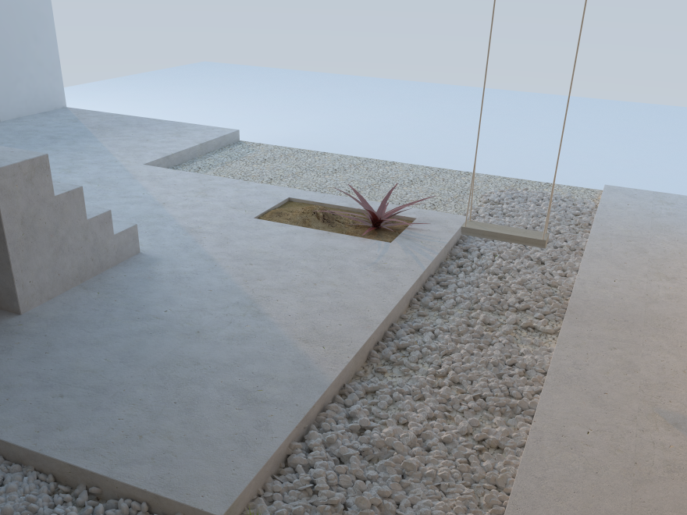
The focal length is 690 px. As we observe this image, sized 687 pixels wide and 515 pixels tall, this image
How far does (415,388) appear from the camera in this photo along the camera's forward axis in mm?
3045

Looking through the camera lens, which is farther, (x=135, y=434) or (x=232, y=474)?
(x=135, y=434)

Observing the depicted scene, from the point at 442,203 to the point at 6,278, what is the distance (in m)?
3.43

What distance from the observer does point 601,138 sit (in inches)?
442

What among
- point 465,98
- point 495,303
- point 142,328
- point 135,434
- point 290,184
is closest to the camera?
point 135,434

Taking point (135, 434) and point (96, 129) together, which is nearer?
point (135, 434)

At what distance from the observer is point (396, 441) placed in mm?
2641

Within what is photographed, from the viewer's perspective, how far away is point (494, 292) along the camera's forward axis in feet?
13.5

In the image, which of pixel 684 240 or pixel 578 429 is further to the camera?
pixel 684 240

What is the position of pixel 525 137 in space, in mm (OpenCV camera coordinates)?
(2880, -1883, 11104)

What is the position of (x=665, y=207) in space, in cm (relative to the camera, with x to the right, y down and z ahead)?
(258, -39, 560)

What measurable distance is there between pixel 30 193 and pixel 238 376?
1.39m

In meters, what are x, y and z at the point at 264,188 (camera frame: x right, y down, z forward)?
(-0.63, -0.54, 5.52)

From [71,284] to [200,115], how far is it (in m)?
8.56

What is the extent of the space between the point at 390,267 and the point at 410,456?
5.49 feet

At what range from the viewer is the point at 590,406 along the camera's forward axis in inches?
115

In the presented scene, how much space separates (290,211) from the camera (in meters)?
4.97

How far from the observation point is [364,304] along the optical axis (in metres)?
3.64

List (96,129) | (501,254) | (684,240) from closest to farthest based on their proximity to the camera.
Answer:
(501,254) < (684,240) < (96,129)

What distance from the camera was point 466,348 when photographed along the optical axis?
11.0 ft

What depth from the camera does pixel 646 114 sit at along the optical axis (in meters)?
13.4

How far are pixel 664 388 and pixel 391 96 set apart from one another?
11.8m

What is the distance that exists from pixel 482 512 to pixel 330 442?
2.06ft
